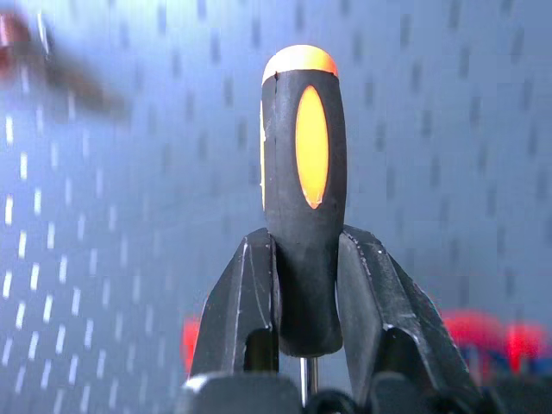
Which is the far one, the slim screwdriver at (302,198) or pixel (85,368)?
The farther one is pixel (85,368).
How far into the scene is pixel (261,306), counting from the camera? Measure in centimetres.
Approximately 6.7 cm.
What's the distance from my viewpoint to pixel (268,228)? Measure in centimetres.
Approximately 9.4 cm.
